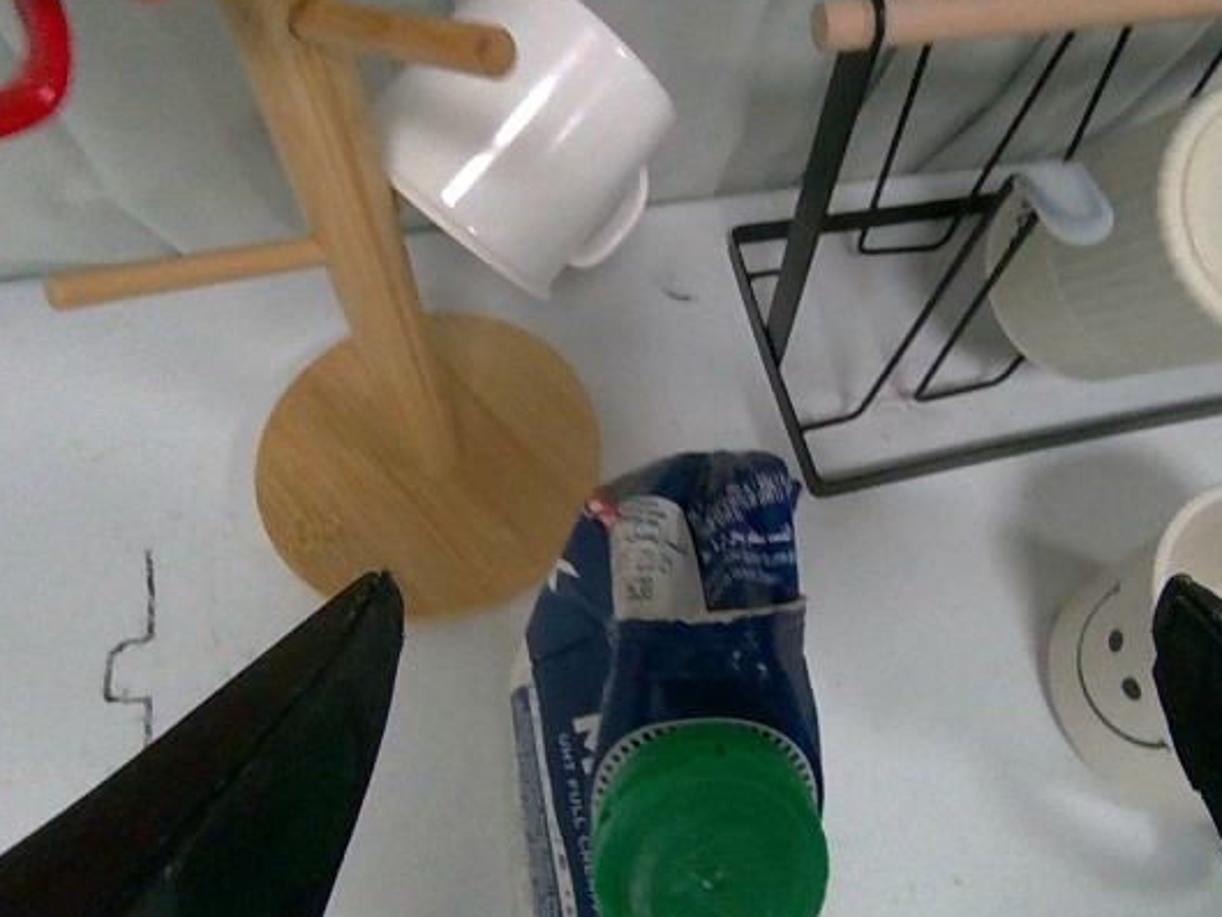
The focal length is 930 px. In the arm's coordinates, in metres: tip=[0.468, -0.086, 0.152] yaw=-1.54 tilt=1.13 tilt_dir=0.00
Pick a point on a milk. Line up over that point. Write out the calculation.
Milk: pixel (680, 710)
Going straight down, the gripper lands at: (727, 653)
Gap right in the picture ≈ -0.005 m
Gap up in the picture ≈ -0.008 m
Picture right, in the arm's axes = (cos(yaw), sin(yaw)) = (cos(-1.54), sin(-1.54)) = (0.031, -1.000)
Picture up, in the arm's axes = (-sin(yaw), cos(yaw)) = (1.000, 0.031)
Move = gap right × picture right + gap up × picture up = -0.005 × (0.031, -1.000) + (-0.008) × (1.000, 0.031) = (-0.008, 0.005) m
Target = tip + move = (0.468, -0.086) + (-0.008, 0.005) = (0.460, -0.081) m
Distance to move = √((-0.008)² + 0.005²) = 0.009 m
Lined up already (within 0.02 m)? 0.009 < 0.02, so yes
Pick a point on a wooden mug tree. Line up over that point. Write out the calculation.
Wooden mug tree: pixel (410, 444)
Going straight down, the gripper lands at: (727, 653)
Gap right in the picture ≈ -0.084 m
Gap up in the picture ≈ 0.125 m
Picture right, in the arm's axes = (cos(yaw), sin(yaw)) = (cos(-1.54), sin(-1.54)) = (0.031, -1.000)
Picture up, in the arm's axes = (-sin(yaw), cos(yaw)) = (1.000, 0.031)
Move = gap right × picture right + gap up × picture up = -0.084 × (0.031, -1.000) + 0.125 × (1.000, 0.031) = (0.122, 0.088) m
Target = tip + move = (0.468, -0.086) + (0.122, 0.088) = (0.590, 0.002) m
Distance to move = √(0.122² + 0.088²) = 0.150 m
Lined up already (within 0.02 m)? 0.150 ≥ 0.02, so no
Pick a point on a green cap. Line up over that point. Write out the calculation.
Green cap: pixel (714, 848)
Going straight down, the gripper lands at: (727, 653)
Gap right in the picture ≈ -0.001 m
Gap up in the picture ≈ -0.023 m
Picture right, in the arm's axes = (cos(yaw), sin(yaw)) = (cos(-1.54), sin(-1.54)) = (0.031, -1.000)
Picture up, in the arm's axes = (-sin(yaw), cos(yaw)) = (1.000, 0.031)
Move = gap right × picture right + gap up × picture up = -0.001 × (0.031, -1.000) + (-0.023) × (1.000, 0.031) = (-0.023, 0.000) m
Target = tip + move = (0.468, -0.086) + (-0.023, 0.000) = (0.445, -0.086) m
Distance to move = √((-0.023)² + 0.000²) = 0.023 m
Lined up already (within 0.02 m)? 0.023 ≥ 0.02, so no
